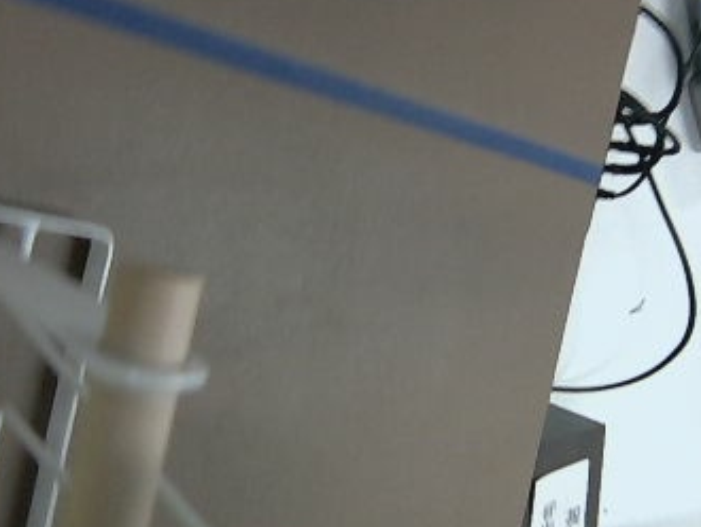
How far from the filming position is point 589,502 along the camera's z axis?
592mm

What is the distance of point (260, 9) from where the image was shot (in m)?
0.349

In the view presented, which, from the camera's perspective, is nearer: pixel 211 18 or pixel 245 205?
pixel 211 18

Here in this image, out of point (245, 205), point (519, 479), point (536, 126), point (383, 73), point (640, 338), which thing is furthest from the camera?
point (640, 338)

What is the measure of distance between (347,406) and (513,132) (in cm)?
14.3

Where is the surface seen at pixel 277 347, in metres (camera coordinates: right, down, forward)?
(-0.028, 0.032, 0.383)

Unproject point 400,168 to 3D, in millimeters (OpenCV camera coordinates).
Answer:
(21, -39, 403)

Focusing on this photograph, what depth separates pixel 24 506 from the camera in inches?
12.92

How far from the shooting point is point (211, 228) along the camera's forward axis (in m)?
0.355

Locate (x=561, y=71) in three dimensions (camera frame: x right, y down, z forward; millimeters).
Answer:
(99, -90, 451)

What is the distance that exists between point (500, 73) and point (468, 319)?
0.112 meters

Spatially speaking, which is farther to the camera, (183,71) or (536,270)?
(536,270)

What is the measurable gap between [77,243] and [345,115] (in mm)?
115

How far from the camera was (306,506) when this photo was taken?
408 millimetres

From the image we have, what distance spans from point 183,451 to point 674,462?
0.518m

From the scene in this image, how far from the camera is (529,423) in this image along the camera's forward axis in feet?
1.593

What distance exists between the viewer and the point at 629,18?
47.3 centimetres

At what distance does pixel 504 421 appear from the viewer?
0.473m

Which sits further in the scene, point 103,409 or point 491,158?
point 491,158

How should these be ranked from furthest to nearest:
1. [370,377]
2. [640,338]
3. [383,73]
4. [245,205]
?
[640,338] → [370,377] → [383,73] → [245,205]

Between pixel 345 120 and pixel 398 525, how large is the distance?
18.5 cm

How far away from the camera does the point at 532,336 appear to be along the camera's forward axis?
1.555ft

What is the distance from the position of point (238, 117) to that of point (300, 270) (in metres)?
0.066
